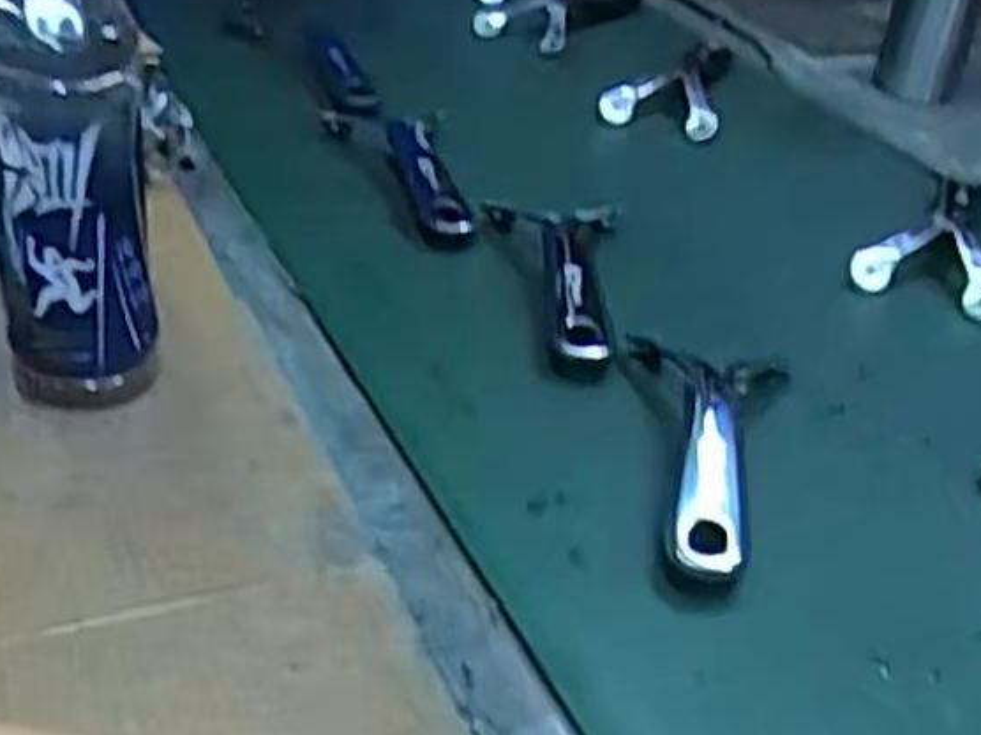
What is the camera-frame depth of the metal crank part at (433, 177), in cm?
80.2
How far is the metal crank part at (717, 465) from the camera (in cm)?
57.8
